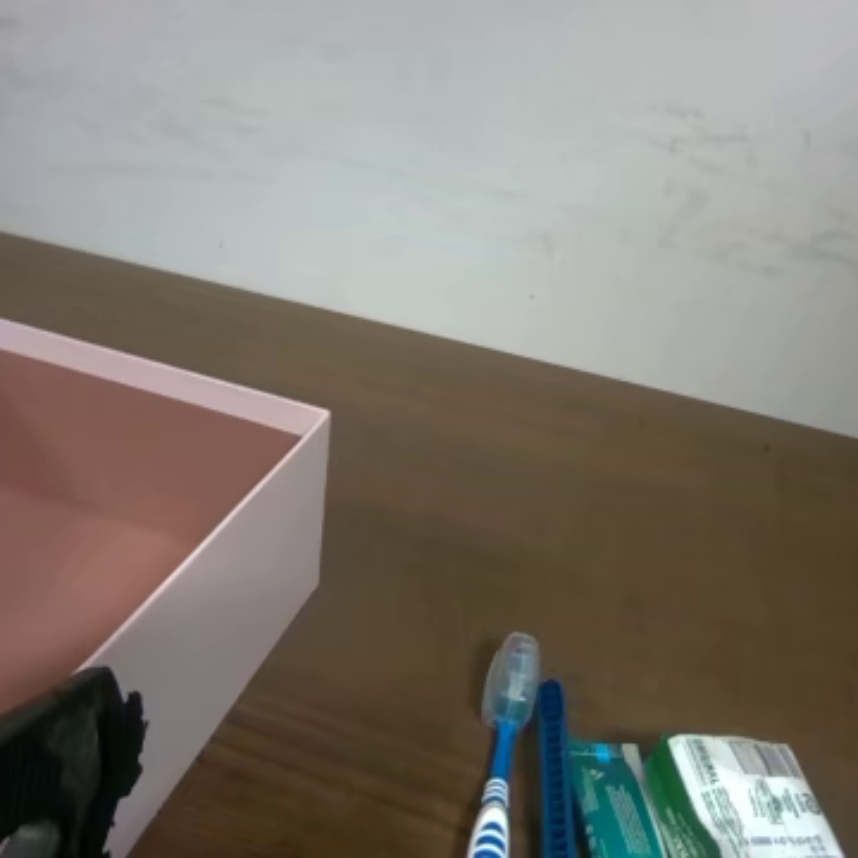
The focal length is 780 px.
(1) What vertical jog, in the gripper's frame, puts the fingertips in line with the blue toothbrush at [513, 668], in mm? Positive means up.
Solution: -147
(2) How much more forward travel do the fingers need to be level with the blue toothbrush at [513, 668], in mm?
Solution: 171
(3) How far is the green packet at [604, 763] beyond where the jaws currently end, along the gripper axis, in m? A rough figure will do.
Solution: 0.14
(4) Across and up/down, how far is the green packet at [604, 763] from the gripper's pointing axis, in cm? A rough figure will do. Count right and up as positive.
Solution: (4, -17)
